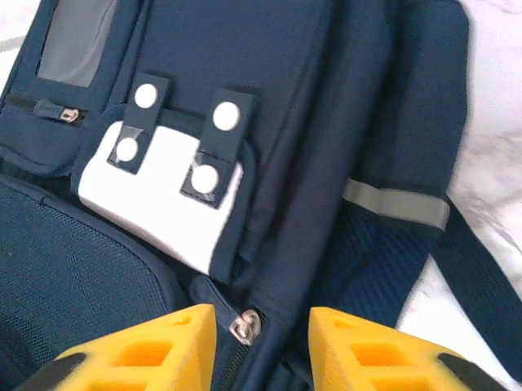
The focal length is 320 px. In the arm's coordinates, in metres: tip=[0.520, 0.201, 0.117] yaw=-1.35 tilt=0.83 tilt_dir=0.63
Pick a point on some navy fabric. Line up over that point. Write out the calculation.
Navy fabric: at (486, 296)
Going straight down, the gripper lands at: (308, 312)
Gap right in the picture ≈ 0.072 m
Gap up in the picture ≈ 0.005 m
Picture right, in the arm's axes = (cos(yaw), sin(yaw)) = (cos(-1.35), sin(-1.35)) = (0.219, -0.976)
Picture up, in the arm's axes = (-sin(yaw), cos(yaw)) = (0.976, 0.219)
Move = gap right × picture right + gap up × picture up = 0.072 × (0.219, -0.976) + 0.005 × (0.976, 0.219) = (0.021, -0.069) m
Target = tip + move = (0.520, 0.201) + (0.021, -0.069) = (0.541, 0.132) m
Length of the move = √(0.021² + (-0.069)²) = 0.072 m
Lined up to begin with (within 0.02 m)? 0.072 ≥ 0.02, so no
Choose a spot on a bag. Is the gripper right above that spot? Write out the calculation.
Bag: at (196, 132)
Going straight down, the gripper lands at: (308, 312)
Gap right in the picture ≈ -0.054 m
Gap up in the picture ≈ 0.089 m
Picture right, in the arm's axes = (cos(yaw), sin(yaw)) = (cos(-1.35), sin(-1.35)) = (0.219, -0.976)
Picture up, in the arm's axes = (-sin(yaw), cos(yaw)) = (0.976, 0.219)
Move = gap right × picture right + gap up × picture up = -0.054 × (0.219, -0.976) + 0.089 × (0.976, 0.219) = (0.075, 0.072) m
Target = tip + move = (0.520, 0.201) + (0.075, 0.072) = (0.595, 0.273) m
Length of the move = √(0.075² + 0.072²) = 0.104 m
Lined up (within 0.02 m)? 0.104 ≥ 0.02, so no
